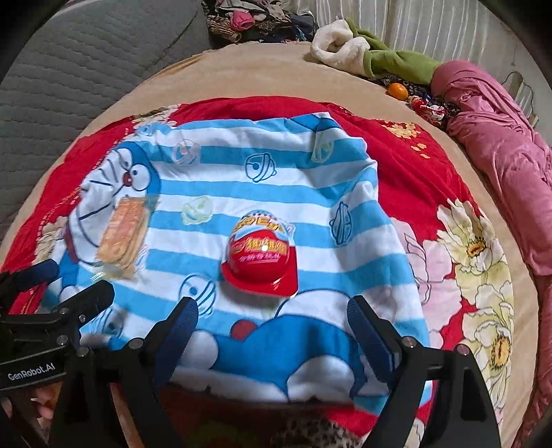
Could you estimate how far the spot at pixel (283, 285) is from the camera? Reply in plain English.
That's 13.9 cm.
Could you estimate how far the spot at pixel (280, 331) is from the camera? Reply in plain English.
That's 15.0 cm.
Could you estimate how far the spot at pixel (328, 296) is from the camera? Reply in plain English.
That's 16.3 cm.
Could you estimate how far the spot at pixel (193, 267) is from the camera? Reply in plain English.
That's 17.5 cm.
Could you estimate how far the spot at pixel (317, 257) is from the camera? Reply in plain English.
That's 18.0 cm.
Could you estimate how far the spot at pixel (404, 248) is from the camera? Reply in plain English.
That's 18.6 cm.
